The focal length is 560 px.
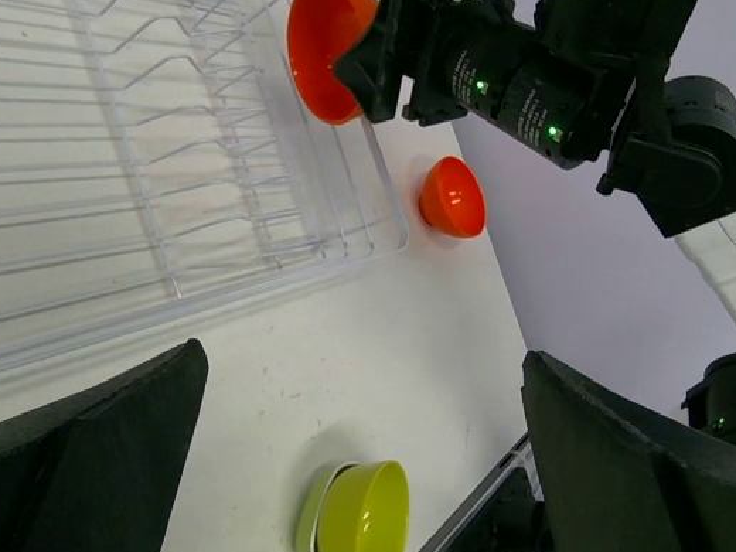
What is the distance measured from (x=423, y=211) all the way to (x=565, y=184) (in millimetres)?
251

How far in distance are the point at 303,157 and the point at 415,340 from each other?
25.2cm

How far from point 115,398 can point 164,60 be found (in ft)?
1.546

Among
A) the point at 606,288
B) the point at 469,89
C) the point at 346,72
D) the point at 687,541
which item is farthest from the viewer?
the point at 606,288

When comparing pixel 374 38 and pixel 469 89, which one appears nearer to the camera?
pixel 469 89

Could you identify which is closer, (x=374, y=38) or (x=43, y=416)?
(x=43, y=416)

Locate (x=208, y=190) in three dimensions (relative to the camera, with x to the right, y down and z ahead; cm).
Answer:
(-14.3, -7.7, 50.5)

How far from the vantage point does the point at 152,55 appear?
19.55 inches

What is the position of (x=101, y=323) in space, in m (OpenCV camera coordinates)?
(-0.193, 0.035, 0.404)

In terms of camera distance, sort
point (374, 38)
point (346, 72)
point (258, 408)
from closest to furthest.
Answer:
1. point (374, 38)
2. point (346, 72)
3. point (258, 408)

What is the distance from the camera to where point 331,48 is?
17.82 inches

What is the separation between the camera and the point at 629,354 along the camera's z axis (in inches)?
32.75

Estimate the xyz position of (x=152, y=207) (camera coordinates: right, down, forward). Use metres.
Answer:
(-0.177, -0.056, 0.460)

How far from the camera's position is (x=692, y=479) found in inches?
2.59

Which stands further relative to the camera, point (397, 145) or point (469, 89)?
point (397, 145)

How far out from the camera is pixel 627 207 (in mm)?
790

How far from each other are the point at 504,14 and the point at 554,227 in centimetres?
54.7

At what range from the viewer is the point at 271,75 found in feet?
1.979

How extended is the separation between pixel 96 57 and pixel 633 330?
2.506 ft

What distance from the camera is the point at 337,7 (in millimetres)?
433

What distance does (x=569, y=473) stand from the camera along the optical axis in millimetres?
108

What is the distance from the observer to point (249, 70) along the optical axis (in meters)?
0.579

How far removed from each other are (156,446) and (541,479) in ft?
0.288
